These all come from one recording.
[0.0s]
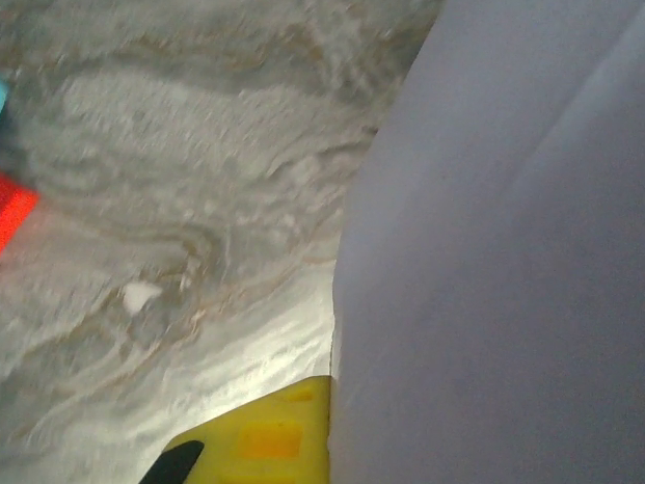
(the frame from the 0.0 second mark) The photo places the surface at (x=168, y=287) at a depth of 253 mm.
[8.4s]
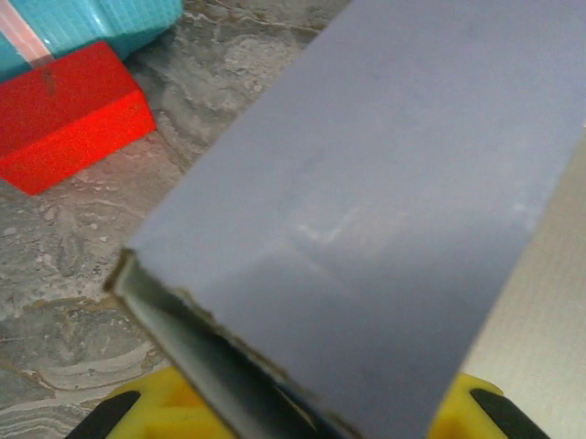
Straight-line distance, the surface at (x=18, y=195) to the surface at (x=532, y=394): 242 mm.
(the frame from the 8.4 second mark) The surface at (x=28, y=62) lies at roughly 136 mm from the camera.
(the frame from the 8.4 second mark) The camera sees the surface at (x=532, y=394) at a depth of 162 mm.
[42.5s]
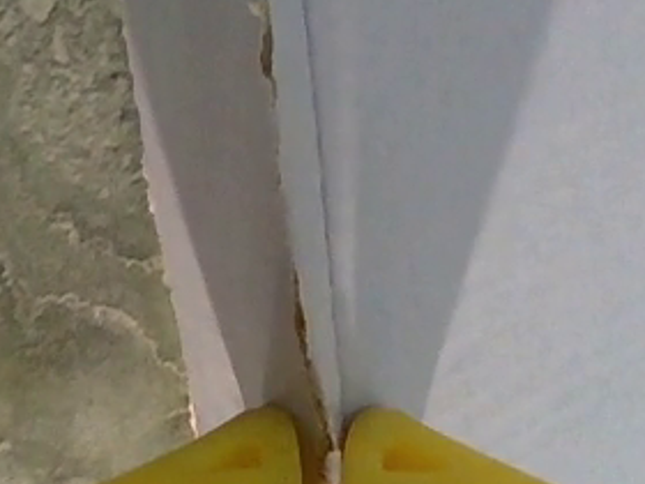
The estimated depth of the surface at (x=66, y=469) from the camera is 107 mm.
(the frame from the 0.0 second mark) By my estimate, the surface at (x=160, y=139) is 253 mm from the camera.
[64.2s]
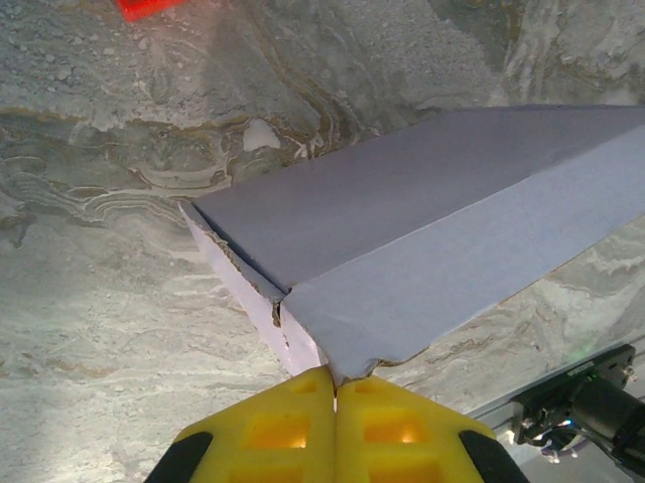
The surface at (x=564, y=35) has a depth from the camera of 299 mm.
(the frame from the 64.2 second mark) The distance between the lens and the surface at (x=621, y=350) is 496 mm.
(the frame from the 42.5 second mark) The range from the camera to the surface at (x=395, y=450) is 84 mm.
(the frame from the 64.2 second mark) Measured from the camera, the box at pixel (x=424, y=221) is 119 mm away.
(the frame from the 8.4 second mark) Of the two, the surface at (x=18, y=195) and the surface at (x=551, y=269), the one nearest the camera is the surface at (x=18, y=195).
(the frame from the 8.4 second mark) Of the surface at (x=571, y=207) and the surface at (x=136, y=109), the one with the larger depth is the surface at (x=571, y=207).
